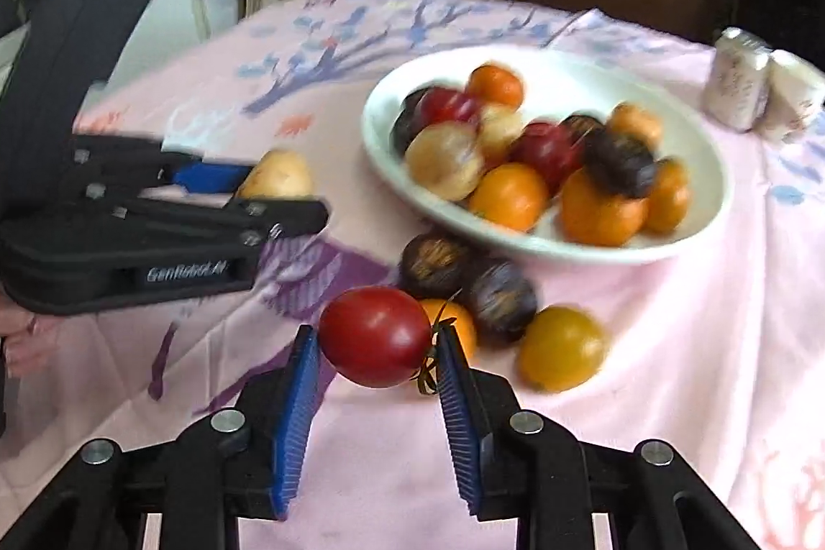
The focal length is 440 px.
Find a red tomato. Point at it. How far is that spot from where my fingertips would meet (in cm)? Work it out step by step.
Where the fingertips would meet: at (382, 349), depth ≈ 12.9 cm
Red tomato: at (374, 332), depth ≈ 11.9 cm
Forward = object depth - fingertip depth = 11.9 - 12.9 = -1.0 cm
Right of the fingertips ≈ -0.2 cm
Down from the fingertips ≈ -0.8 cm
Distance = √(forward² + right² + down²) = √((-1.0)² + (-0.2)² + (-0.8)²) = 1.3 cm
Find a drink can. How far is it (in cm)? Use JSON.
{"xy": [734, 95], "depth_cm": 30.6}
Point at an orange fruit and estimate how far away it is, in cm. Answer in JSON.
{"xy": [510, 195], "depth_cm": 21.3}
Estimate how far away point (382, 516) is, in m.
0.140
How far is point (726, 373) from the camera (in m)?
0.159
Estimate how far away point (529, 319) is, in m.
0.183
